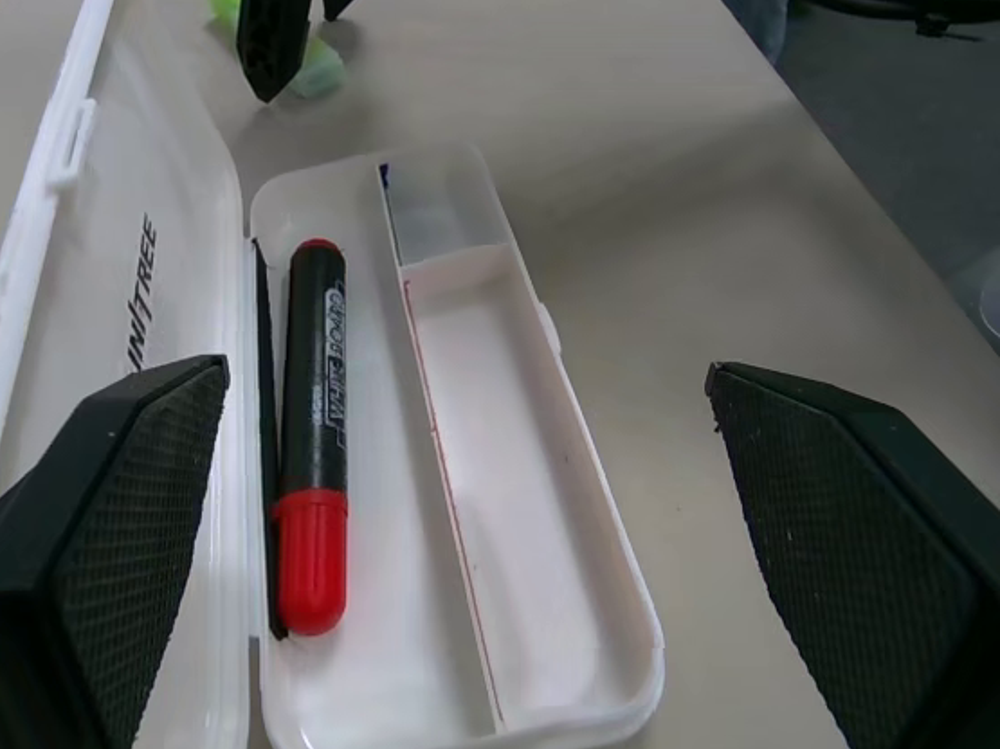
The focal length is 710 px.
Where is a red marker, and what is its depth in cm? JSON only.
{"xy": [309, 510], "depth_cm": 15.5}
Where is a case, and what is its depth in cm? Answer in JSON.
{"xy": [498, 632], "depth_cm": 14.2}
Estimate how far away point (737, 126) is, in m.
0.238
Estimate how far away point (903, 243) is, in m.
0.195
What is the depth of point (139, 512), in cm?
7.2
